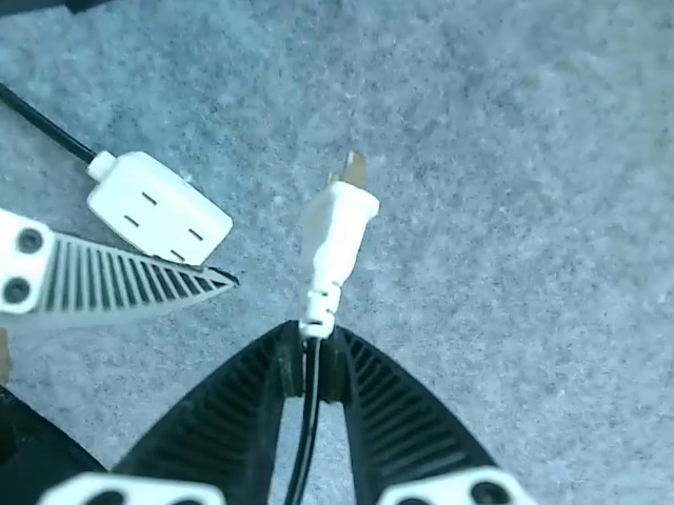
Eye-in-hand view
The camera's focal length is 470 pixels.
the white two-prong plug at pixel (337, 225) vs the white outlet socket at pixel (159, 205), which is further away My answer is the white outlet socket.
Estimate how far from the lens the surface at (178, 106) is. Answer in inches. 7.5 in from the camera.
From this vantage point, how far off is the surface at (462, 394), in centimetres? Approximately 23.7 cm.
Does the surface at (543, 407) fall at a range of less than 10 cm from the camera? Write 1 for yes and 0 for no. 0
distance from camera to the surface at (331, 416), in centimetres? Roughly 23.8 cm.
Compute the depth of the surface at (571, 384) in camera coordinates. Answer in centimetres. Its depth is about 23.7 cm.
